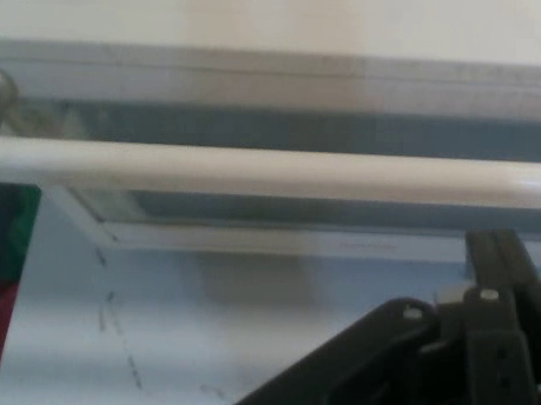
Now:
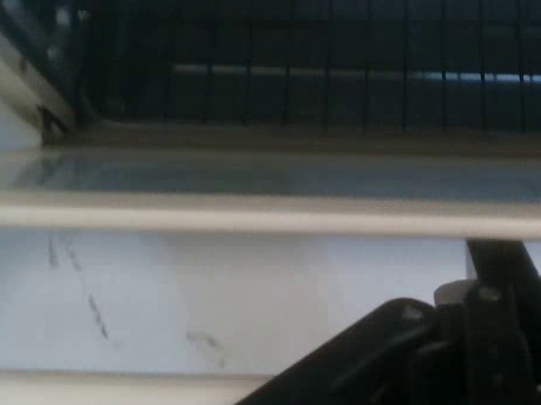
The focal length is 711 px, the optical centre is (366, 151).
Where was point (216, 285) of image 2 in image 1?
[224, 349]
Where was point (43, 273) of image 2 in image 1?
[94, 337]
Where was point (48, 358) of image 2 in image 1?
[97, 402]
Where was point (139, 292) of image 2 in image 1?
[166, 353]
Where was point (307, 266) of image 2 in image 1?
[293, 335]
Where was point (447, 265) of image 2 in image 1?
hidden
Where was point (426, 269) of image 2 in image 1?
hidden
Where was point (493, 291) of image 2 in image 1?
on the gripper
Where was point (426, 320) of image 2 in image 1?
on the gripper
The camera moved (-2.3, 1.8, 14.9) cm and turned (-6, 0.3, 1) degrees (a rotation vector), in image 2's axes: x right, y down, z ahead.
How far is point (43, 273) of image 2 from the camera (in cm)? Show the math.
In image 1: (94, 337)
Lens distortion: small
With the camera's turn undone = (94, 337) rotated by (6, -0.3, -1) degrees = (98, 264)
Disparity in x = 98 - 43 = 55 px
Pixels from centre = 98 - 366 = -268 px
Depth = (focal length · move right - pixels from centre · move ahead) / disparity = (711 · (-2.3) - (-268) · 14.9) / 55 = (-1635.3 - (-3993.2)) / 55 = 2357.9 / 55 = 42.9 cm
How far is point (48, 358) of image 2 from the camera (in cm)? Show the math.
In image 1: (97, 402)
Lens distortion: small
With the camera's turn undone = (97, 402) rotated by (6, -0.3, -1) degrees = (105, 326)
Disparity in x = 105 - 48 = 57 px
Pixels from centre = 105 - 366 = -261 px
Depth = (focal length · move right - pixels from centre · move ahead) / disparity = (711 · (-2.3) - (-261) · 14.9) / 57 = (-1635.3 - (-3888.9)) / 57 = 2253.6 / 57 = 39.5 cm
